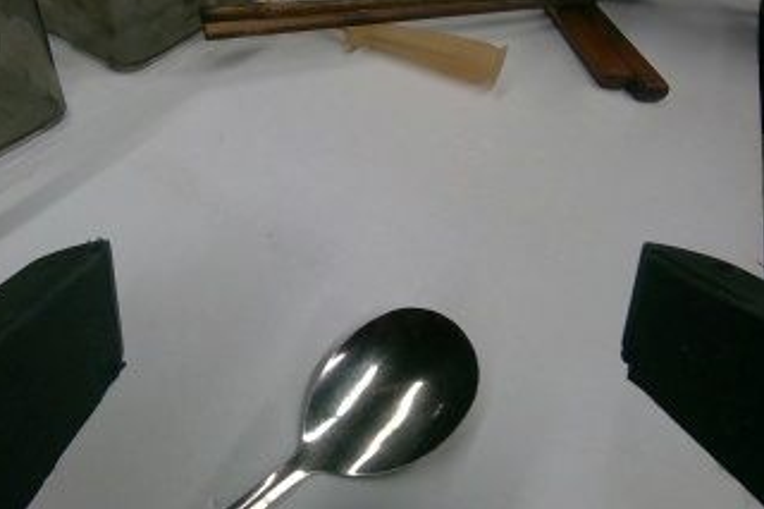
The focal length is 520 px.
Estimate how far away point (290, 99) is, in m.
0.23
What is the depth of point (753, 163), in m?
0.25
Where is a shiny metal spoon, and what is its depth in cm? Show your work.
Position in the image: (392, 390)
Endpoints: (313, 385), (388, 469)
Size in the image = sqrt((388 - 313)^2 + (469 - 385)^2) = 113 px
Physical size: about 2.9 cm
Depth = focal length * physical size / size in the image = 520 * 2.9 / 113 = 13.3 cm
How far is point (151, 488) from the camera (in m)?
0.13
